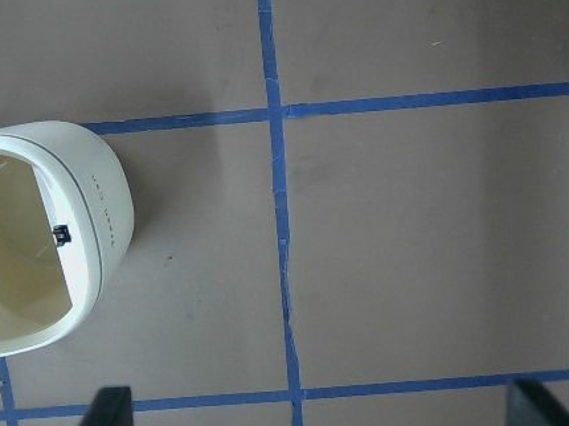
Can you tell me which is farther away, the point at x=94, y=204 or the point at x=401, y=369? the point at x=401, y=369
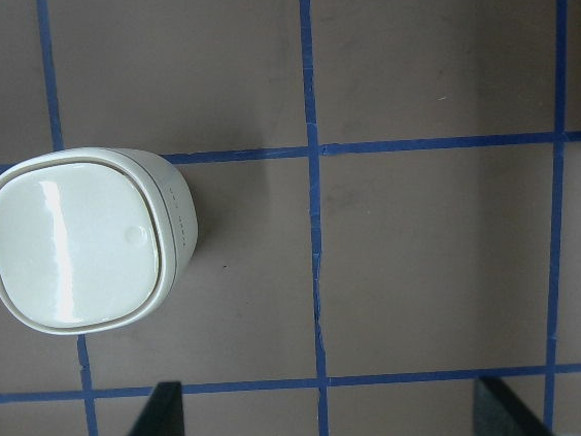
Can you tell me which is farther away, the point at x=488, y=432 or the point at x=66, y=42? the point at x=66, y=42
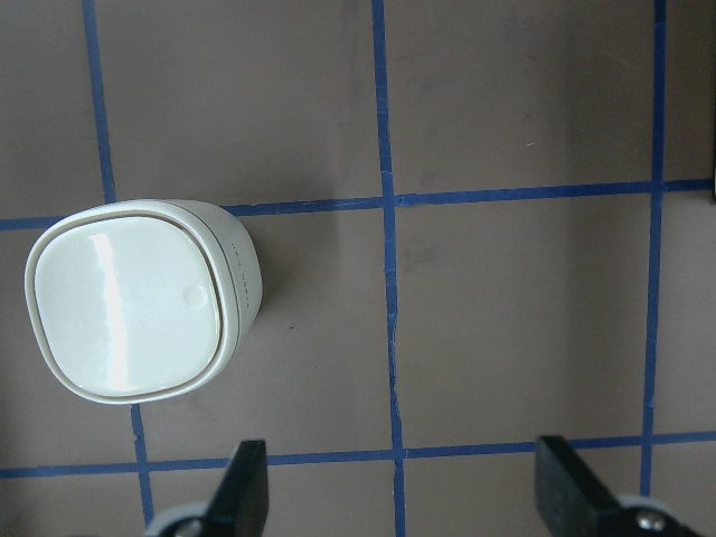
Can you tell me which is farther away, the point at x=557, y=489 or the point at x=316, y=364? the point at x=316, y=364
